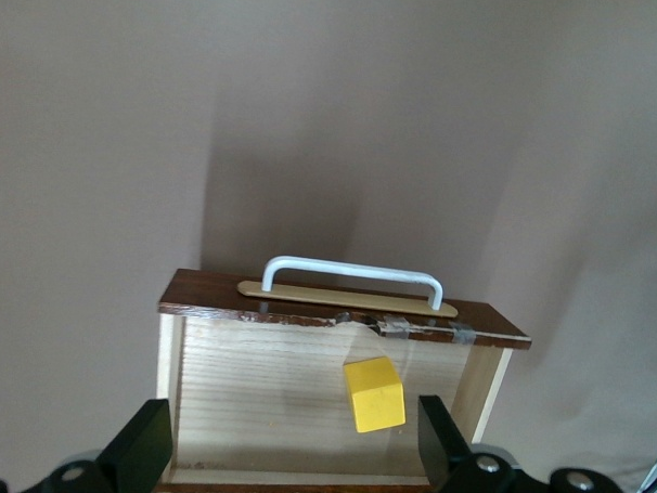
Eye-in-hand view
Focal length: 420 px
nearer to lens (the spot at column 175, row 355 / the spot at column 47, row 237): The spot at column 175, row 355
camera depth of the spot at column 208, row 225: 48 centimeters
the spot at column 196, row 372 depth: 41 centimeters
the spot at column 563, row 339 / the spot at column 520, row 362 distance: 7 centimeters
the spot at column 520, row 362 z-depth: 62 centimeters
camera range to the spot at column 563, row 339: 62 centimeters
